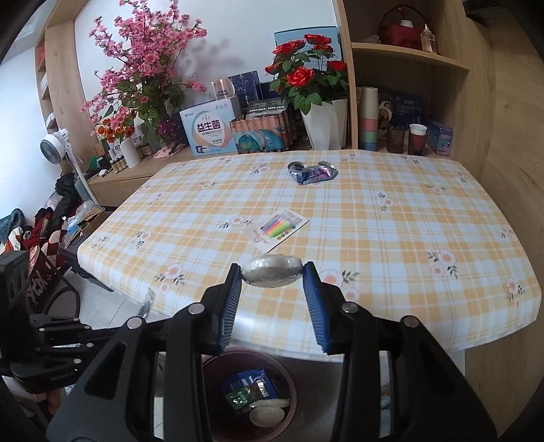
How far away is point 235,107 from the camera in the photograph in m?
0.747

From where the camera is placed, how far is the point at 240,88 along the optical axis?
30.50 inches

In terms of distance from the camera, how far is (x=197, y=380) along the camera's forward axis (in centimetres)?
4.3

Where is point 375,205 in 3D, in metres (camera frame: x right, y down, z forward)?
(0.213, -0.026, 0.397)

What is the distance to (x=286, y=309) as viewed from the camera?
26.1cm

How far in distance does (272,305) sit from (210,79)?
1.145 metres

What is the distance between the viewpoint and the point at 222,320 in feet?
0.237

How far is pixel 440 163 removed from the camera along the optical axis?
1.649ft

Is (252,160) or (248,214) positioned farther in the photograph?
(252,160)

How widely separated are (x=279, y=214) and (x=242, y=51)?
90.7cm

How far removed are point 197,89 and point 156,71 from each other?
0.268 metres

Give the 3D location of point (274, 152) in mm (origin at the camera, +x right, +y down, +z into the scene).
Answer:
(6, -235, 726)

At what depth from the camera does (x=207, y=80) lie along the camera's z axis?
93.3cm

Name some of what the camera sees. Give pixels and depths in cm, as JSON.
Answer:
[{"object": "soft packet", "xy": [272, 270], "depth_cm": 11.6}]

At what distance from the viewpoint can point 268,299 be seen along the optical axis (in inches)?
10.99

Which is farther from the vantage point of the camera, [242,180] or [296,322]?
[242,180]

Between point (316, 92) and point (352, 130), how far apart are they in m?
0.164

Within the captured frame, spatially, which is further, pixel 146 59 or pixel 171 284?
pixel 146 59
